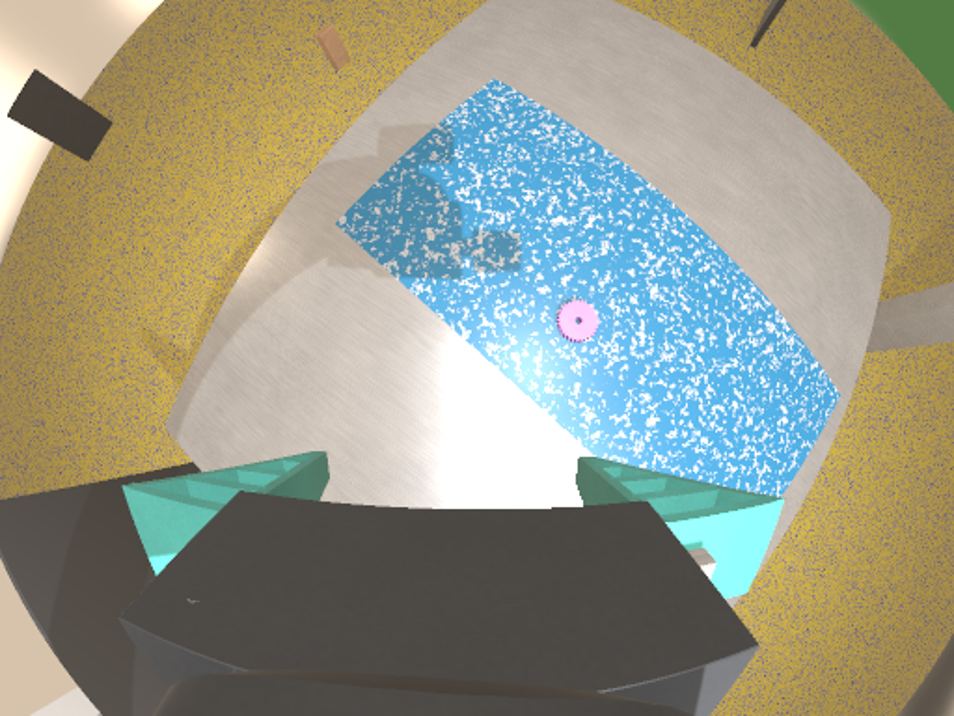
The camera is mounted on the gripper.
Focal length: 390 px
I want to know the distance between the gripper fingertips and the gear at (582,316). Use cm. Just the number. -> 29.3
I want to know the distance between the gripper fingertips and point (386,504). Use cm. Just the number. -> 31.5
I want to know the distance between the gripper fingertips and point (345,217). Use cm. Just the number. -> 38.6
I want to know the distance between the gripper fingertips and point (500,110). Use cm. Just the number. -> 44.8
